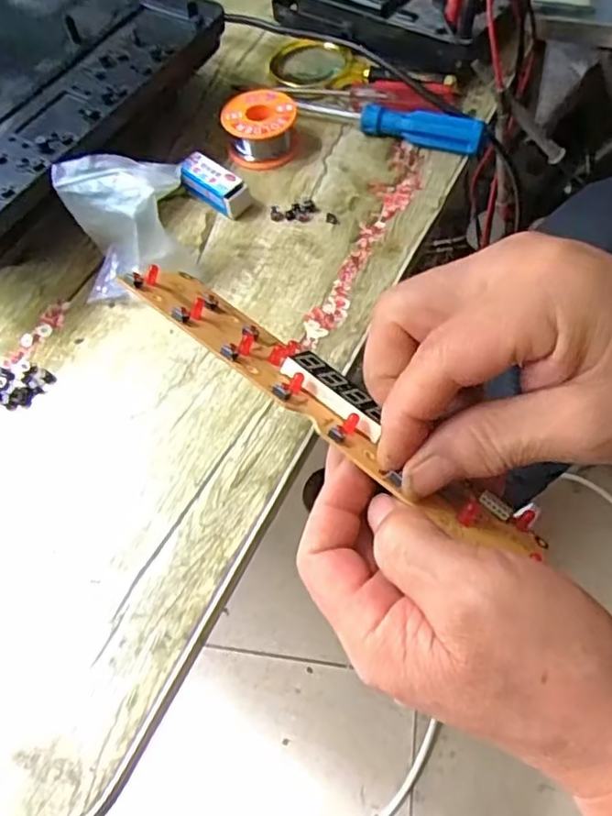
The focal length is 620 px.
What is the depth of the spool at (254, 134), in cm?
46.2
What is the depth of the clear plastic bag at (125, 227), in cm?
38.8
